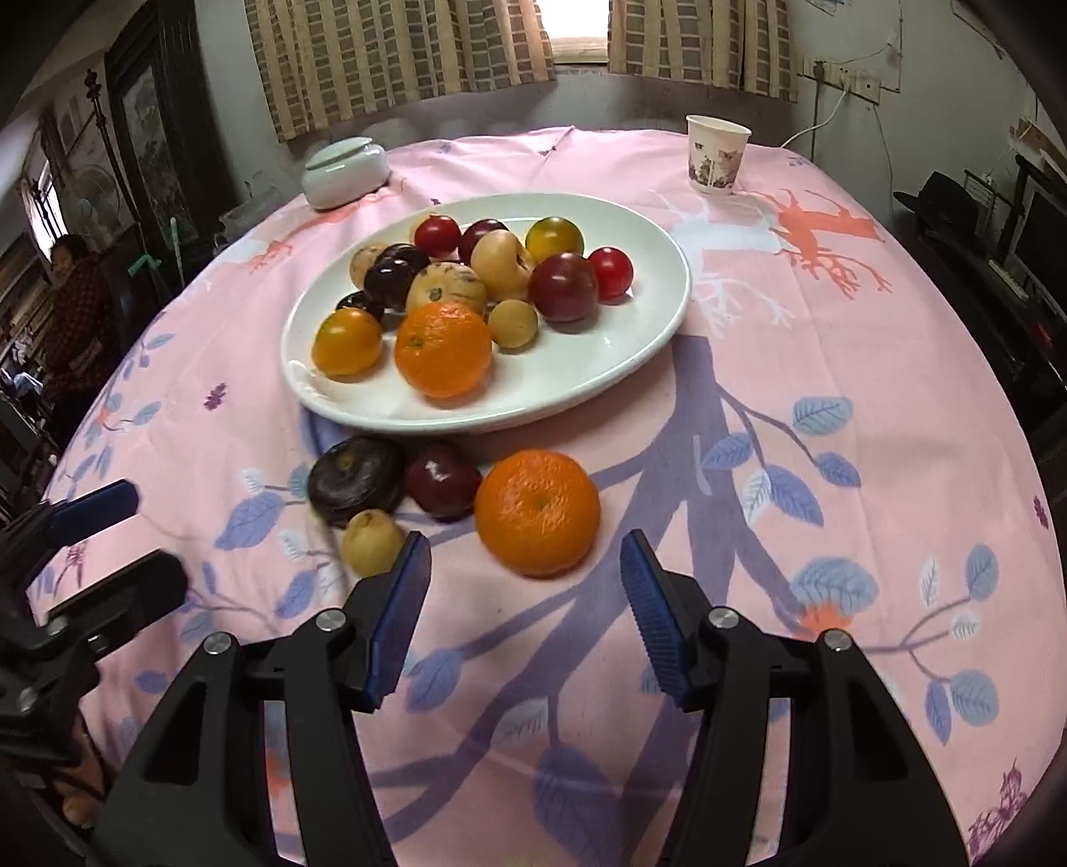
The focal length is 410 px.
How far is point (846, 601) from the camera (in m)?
0.117
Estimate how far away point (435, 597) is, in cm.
14.8
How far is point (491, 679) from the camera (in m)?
0.127
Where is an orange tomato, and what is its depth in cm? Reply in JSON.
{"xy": [347, 342], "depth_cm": 20.4}
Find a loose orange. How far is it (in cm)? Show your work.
Position in the image: (537, 511)
Opposite edges: (520, 575), (553, 451)
Size in pixels = √((553 - 520)² + (575 - 451)²) = 128 px
Physical size ≈ 4.5 cm
Depth = focal length · physical size / size in pixels = 410 · 4.5 / 128 = 14.4 cm
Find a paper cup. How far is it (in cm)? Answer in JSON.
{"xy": [715, 154], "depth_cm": 31.8}
